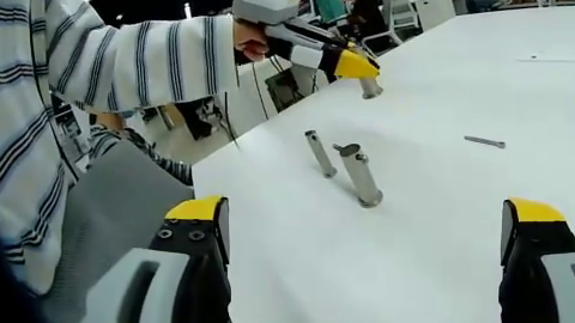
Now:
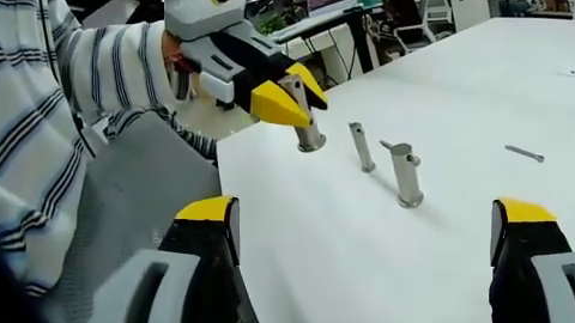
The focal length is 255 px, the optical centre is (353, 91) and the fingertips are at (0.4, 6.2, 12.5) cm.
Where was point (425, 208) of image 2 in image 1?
[385, 206]
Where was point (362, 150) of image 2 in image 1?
[320, 156]
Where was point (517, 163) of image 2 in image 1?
[477, 153]
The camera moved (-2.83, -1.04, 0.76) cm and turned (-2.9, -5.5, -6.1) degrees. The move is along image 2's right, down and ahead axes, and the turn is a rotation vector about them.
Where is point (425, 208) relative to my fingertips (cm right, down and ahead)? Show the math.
Match in image 1: (385, 206)
Lens distortion: too large to triangulate
Depth ≈ 21.8 cm
Right of the camera ≈ 6.9 cm
Down from the camera ≈ 11.2 cm
Offset = (right, down, depth) - fingertips = (6.9, 11.2, 21.8) - (0.4, 6.2, 12.5) = (6.5, 5.0, 9.3) cm
Between the fingers? no
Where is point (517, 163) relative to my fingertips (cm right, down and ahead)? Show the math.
Match in image 1: (477, 153)
Lens distortion: too large to triangulate
Depth ≈ 22.7 cm
Right of the camera ≈ 17.7 cm
Down from the camera ≈ 7.9 cm
Offset = (right, down, depth) - fingertips = (17.7, 7.9, 22.7) - (0.4, 6.2, 12.5) = (17.3, 1.7, 10.2) cm
Between the fingers? no
